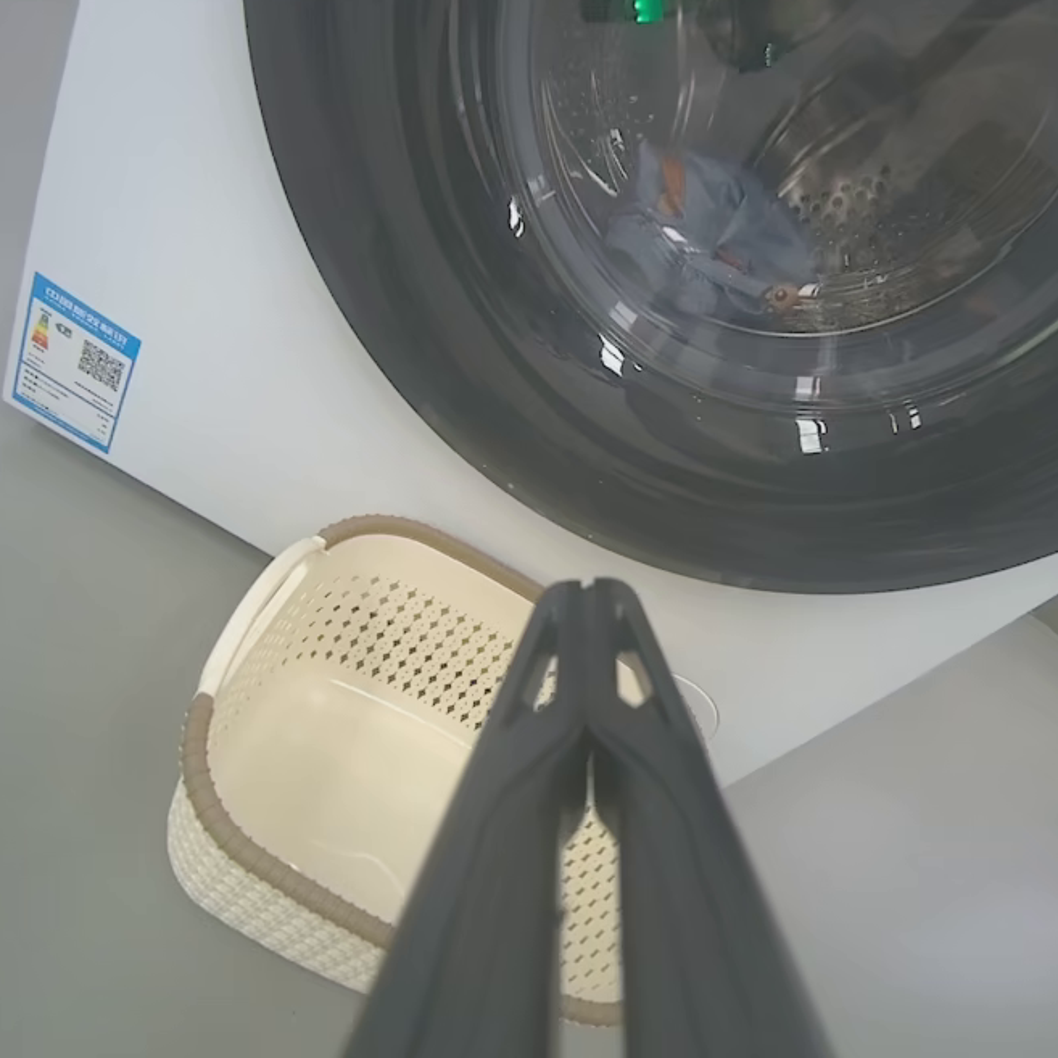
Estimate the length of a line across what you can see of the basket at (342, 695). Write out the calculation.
Physical size ≈ 24.0 cm
Endpoints: (241, 932), (417, 523)
Size in the image = √((417 − 241)² + (932 − 523)²) = 445 px
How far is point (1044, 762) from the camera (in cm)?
117.0
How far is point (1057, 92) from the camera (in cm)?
33.0
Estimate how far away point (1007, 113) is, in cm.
34.0
